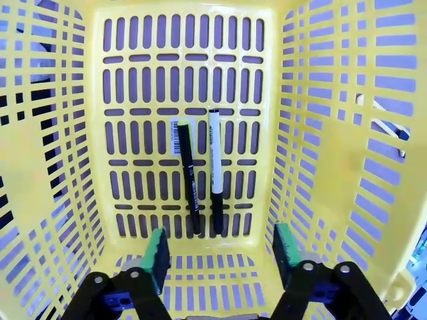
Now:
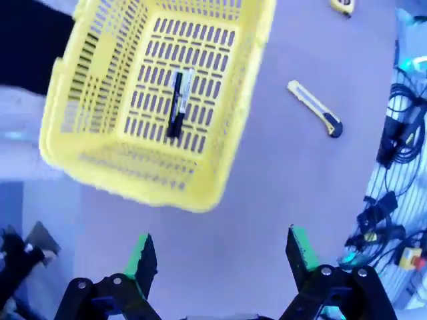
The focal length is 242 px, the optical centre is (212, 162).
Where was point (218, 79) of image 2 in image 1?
[254, 118]
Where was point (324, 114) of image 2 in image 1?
[398, 131]
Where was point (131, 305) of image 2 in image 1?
on the gripper
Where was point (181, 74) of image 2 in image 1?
[187, 127]
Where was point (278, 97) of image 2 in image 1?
hidden
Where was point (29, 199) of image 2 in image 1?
hidden
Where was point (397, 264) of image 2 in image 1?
out of view
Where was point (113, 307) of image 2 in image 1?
on the gripper
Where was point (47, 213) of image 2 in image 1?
hidden
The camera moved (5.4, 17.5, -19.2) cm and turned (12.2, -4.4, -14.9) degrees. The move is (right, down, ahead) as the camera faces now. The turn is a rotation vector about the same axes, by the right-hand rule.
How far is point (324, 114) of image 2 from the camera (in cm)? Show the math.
In image 1: (398, 131)
Lens distortion: too large to triangulate
Depth ≈ 42.7 cm
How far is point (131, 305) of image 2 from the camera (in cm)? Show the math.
In image 1: it moves with the camera, so can't triangulate
Depth ≈ 8.0 cm
